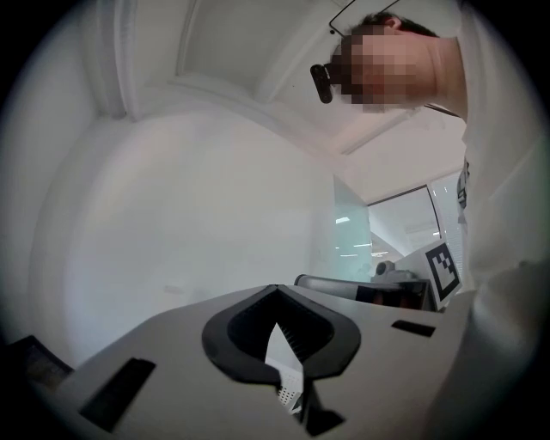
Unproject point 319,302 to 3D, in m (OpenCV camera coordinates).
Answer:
(0.028, 0.053, 0.074)

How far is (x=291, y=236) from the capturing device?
3.403 feet

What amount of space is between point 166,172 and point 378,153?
2992 millimetres

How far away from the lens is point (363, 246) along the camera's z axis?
1.45m

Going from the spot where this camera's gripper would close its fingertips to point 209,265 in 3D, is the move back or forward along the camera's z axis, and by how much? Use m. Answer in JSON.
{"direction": "forward", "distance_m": 0.585}

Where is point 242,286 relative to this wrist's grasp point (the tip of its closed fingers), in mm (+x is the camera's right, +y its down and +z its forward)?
(-217, 361, 646)

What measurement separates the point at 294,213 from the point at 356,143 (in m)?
2.20

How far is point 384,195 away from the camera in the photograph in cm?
171.0

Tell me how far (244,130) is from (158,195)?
975 mm

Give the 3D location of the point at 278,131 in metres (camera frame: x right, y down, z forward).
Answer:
(0.030, -1.264, 1.614)

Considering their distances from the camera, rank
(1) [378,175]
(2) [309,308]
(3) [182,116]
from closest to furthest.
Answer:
(2) [309,308] → (3) [182,116] → (1) [378,175]

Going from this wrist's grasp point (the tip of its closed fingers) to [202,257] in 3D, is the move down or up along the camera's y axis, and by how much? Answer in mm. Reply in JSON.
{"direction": "down", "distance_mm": 159}

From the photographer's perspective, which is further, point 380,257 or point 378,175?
point 380,257

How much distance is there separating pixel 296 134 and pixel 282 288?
7.470 feet

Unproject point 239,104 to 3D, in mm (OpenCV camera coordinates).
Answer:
(-486, -1558, 1341)

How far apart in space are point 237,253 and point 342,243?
41.89 inches

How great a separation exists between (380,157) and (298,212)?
2.10m

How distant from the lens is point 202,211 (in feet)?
2.47

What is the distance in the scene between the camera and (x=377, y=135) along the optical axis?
1.74 m

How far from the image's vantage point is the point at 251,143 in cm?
109.3

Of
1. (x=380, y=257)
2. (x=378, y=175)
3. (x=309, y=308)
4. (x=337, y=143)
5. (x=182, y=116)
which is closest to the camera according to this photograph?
(x=309, y=308)

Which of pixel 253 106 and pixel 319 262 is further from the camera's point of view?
pixel 253 106

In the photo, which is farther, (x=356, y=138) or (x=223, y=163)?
(x=356, y=138)

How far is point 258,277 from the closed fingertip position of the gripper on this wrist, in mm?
792

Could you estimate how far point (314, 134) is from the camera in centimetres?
201.2

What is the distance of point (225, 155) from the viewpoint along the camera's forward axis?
93.0 centimetres

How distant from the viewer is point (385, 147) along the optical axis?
5.665 feet
